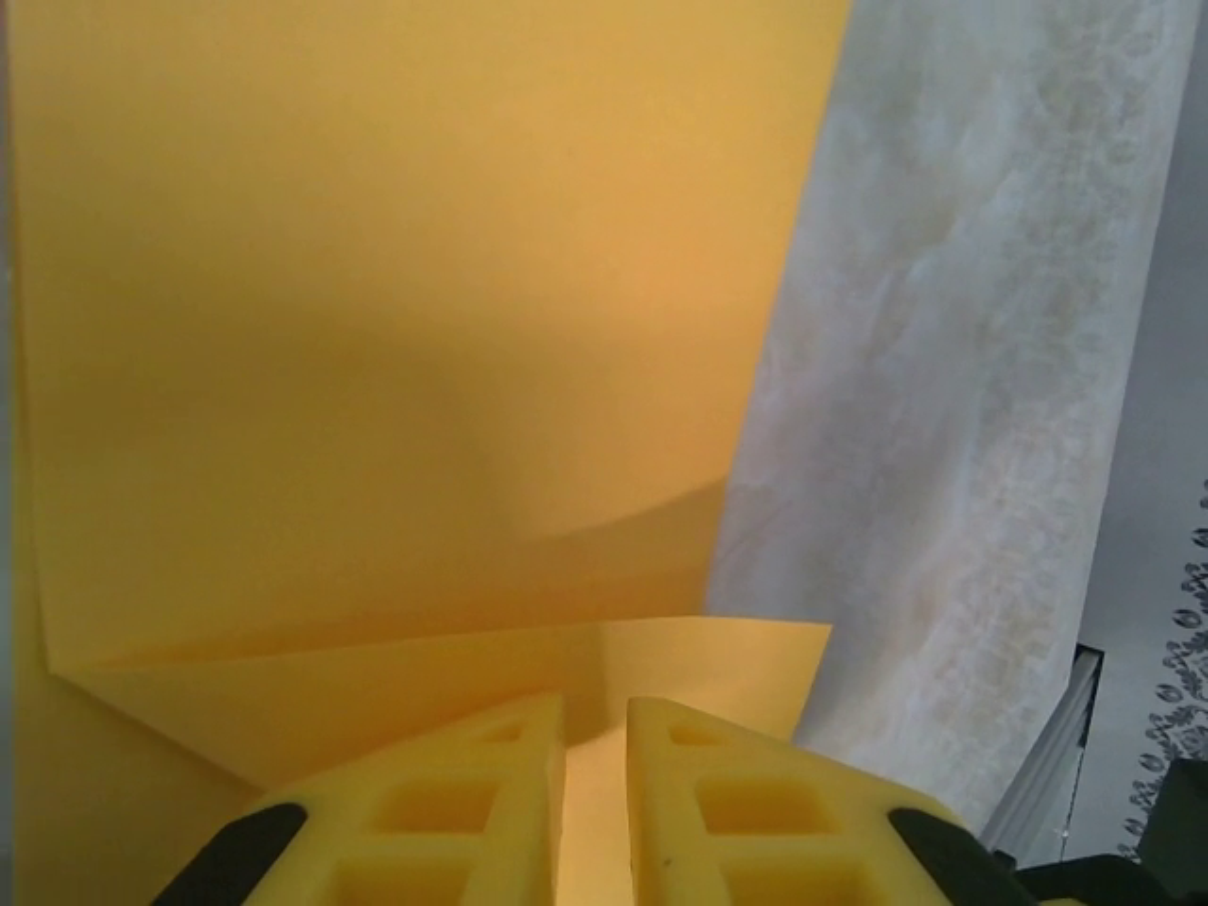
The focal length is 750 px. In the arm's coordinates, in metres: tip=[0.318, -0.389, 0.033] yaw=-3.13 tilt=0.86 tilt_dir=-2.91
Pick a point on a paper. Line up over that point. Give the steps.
Paper: pixel (418, 340)
Where the gripper would land: (524, 689)
Gap right in the image ≈ -0.011 m
Gap up in the image ≈ 0.049 m
Image right, in the arm's axes = (cos(yaw), sin(yaw)) = (cos(-3.13), sin(-3.13)) = (-1.000, -0.012)
Image up, in the arm's axes = (-sin(yaw), cos(yaw)) = (0.012, -1.000)
Move = gap right × image right + gap up × image up = -0.011 × (-1.000, -0.012) + 0.049 × (0.012, -1.000) = (0.012, -0.049) m
New position = tip + move = (0.318, -0.389) + (0.012, -0.049) = (0.330, -0.438) m
Length of the move = √(0.012² + (-0.049)²) = 0.050 m
Lined up before the move (within 0.02 m)? 0.050 ≥ 0.02, so no
